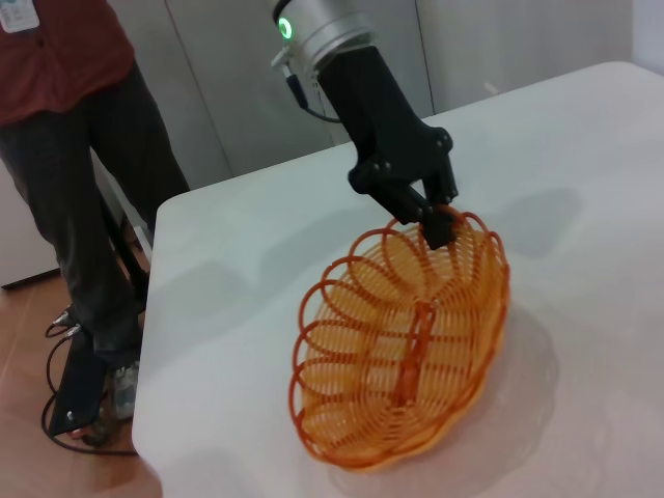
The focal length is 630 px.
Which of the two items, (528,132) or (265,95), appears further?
(265,95)

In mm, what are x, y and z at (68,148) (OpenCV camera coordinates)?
(-572, -218, 1345)

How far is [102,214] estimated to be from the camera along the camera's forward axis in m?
1.552

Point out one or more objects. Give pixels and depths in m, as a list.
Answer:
- basket (405, 348): 0.403 m

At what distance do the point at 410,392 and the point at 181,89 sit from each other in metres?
1.786

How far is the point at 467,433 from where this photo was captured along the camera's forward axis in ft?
1.231

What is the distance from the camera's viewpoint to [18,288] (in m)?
2.243

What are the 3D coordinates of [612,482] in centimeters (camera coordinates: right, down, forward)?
(14.2, 12.0, 32.9)

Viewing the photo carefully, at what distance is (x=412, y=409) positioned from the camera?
0.372 meters

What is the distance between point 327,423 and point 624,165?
1.285 feet

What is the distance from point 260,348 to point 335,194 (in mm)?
238

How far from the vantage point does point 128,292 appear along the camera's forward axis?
5.465ft

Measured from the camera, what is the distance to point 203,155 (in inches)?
82.92

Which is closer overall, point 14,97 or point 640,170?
point 640,170

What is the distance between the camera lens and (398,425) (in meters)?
0.364

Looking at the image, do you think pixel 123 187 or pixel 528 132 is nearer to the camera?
pixel 528 132

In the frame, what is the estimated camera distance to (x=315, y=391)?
0.397m

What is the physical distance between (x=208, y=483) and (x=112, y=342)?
1353 mm
